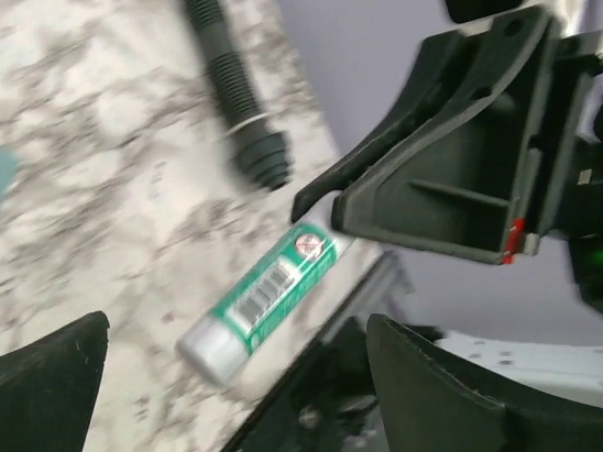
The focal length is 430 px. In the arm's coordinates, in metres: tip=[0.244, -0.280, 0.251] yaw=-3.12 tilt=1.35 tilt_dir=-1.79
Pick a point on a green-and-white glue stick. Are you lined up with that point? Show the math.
Green-and-white glue stick: pixel (259, 295)
Where the gripper would land, going straight down: (237, 323)
Error right in the image ≈ -0.007 m (measured in the arm's xy plane; from this camera angle, the point appears right of the landing spot)
Error up in the image ≈ 0.005 m
Image right, in the arm's axes = (cos(yaw), sin(yaw)) = (cos(-3.12), sin(-3.12)) = (-1.000, -0.022)
Image up, in the arm's axes = (-sin(yaw), cos(yaw)) = (0.022, -1.000)
Move = error right × image right + error up × image up = -0.007 × (-1.000, -0.022) + 0.005 × (0.022, -1.000) = (0.007, -0.005) m
Goal = tip + move = (0.244, -0.280) + (0.007, -0.005) = (0.251, -0.285) m
Length of the move = √(0.007² + (-0.005)²) = 0.009 m
Lined up (within 0.02 m)? 0.009 < 0.02, so yes
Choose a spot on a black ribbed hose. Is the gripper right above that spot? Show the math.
Black ribbed hose: pixel (237, 99)
Where the gripper would land, going straight down: (237, 323)
Error right in the image ≈ 0.168 m
Error up in the image ≈ 0.328 m
Image right, in the arm's axes = (cos(yaw), sin(yaw)) = (cos(-3.12), sin(-3.12)) = (-1.000, -0.022)
Image up, in the arm's axes = (-sin(yaw), cos(yaw)) = (0.022, -1.000)
Move = error right × image right + error up × image up = 0.168 × (-1.000, -0.022) + 0.328 × (0.022, -1.000) = (-0.161, -0.332) m
Goal = tip + move = (0.244, -0.280) + (-0.161, -0.332) = (0.083, -0.612) m
Length of the move = √((-0.161)² + (-0.332)²) = 0.369 m
Lined up (within 0.02 m)? 0.369 ≥ 0.02, so no
